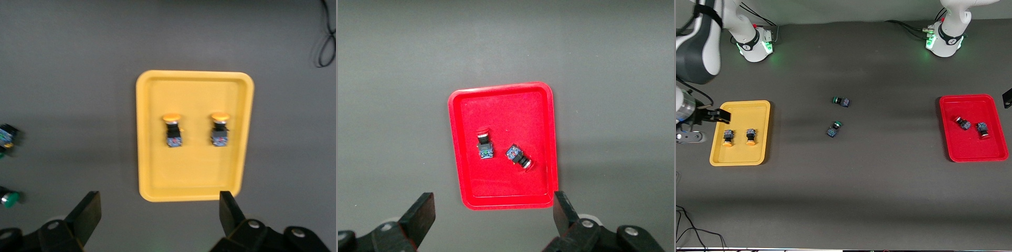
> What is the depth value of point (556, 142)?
53.8cm
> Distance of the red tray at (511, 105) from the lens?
53.2cm
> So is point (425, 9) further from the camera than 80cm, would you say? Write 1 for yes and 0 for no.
0
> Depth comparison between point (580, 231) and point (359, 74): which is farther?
point (359, 74)
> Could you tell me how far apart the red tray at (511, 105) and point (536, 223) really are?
34.4cm
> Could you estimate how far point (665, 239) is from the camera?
55.4cm
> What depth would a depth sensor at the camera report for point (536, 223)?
58.4cm
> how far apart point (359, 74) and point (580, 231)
67.2cm
